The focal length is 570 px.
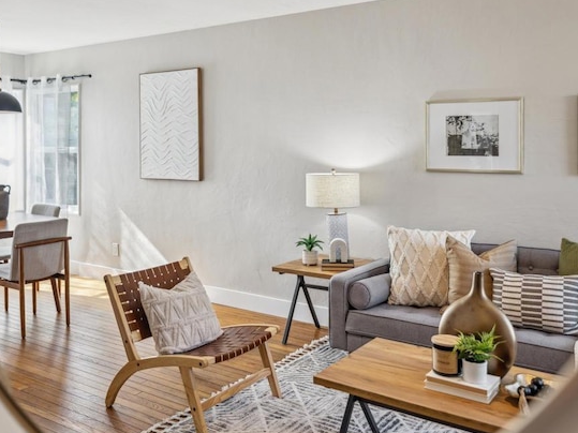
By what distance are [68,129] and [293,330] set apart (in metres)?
2.23

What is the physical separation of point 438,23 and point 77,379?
203 cm

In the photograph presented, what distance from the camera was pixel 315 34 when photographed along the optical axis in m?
2.84

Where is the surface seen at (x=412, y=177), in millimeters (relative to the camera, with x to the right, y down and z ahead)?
(561, -178, 2608)

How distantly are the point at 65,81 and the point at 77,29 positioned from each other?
717 mm

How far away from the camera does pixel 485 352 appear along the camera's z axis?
110 centimetres

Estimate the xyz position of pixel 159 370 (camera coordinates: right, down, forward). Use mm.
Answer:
(-516, 612, 2243)

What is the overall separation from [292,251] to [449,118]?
1053 mm

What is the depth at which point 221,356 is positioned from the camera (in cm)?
177

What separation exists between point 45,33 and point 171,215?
127cm

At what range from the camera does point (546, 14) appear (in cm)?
158

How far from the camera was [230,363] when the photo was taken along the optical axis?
2.31 m

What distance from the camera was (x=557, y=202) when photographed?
6.69ft

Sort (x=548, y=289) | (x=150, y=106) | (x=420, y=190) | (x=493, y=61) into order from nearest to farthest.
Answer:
(x=548, y=289) < (x=493, y=61) < (x=420, y=190) < (x=150, y=106)

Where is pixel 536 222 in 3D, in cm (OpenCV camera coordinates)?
(95, 2, 221)

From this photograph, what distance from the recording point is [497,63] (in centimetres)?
215

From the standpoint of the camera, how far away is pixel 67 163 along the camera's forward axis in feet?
12.8

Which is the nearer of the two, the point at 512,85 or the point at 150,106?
the point at 512,85

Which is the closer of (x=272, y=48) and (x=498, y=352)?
(x=498, y=352)

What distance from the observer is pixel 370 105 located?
2.71 m

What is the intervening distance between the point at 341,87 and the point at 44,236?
5.28 feet

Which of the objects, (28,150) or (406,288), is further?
(28,150)

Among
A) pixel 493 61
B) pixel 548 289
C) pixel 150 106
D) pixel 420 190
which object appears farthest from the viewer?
pixel 150 106
